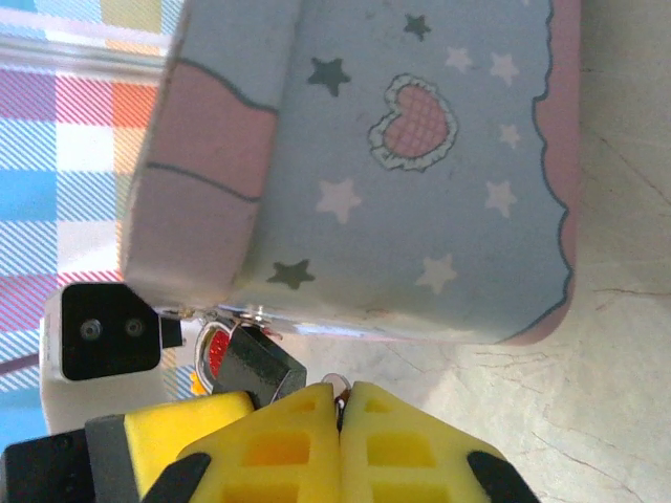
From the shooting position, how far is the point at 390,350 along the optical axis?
0.208 metres

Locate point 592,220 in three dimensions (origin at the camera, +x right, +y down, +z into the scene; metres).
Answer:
(0.069, -0.008, 0.109)

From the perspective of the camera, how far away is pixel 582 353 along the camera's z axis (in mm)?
114

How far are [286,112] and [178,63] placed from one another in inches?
0.69

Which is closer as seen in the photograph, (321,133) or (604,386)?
(321,133)

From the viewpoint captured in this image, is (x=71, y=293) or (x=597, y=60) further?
(x=71, y=293)

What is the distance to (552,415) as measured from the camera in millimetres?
124

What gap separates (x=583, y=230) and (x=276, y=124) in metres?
0.092

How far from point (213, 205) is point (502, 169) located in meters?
0.055

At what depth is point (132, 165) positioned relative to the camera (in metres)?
0.717

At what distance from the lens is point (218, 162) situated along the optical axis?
6.1 centimetres

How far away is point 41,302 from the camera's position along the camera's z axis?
0.633 meters

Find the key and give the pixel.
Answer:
(332, 380)

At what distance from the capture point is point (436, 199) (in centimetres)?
7.5

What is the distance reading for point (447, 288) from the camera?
0.251 ft

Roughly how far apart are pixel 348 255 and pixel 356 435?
0.031 metres

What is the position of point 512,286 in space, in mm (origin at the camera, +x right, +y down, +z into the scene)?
(34, 7, 79)

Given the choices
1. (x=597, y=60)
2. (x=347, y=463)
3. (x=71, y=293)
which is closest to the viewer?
(x=347, y=463)
